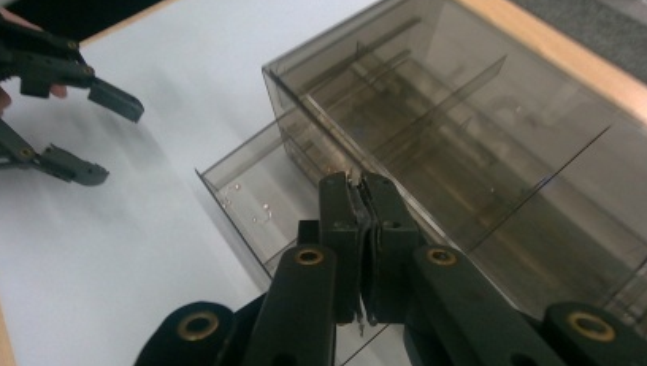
### Does the point at [333, 273] fall at a range of less than 7 in from the camera? Return a boolean.
true

### depth of the point at [103, 205]
Use inches.
11.5

### Next, the distance between the point at [375, 165] and the point at [103, 205]. Use inches.
9.7

### need distance the point at [333, 273] to the point at [24, 124]
Use inches.
15.9

### Which one is more in the foreground, the point at [286, 151] or the point at [224, 18]?
point at [286, 151]

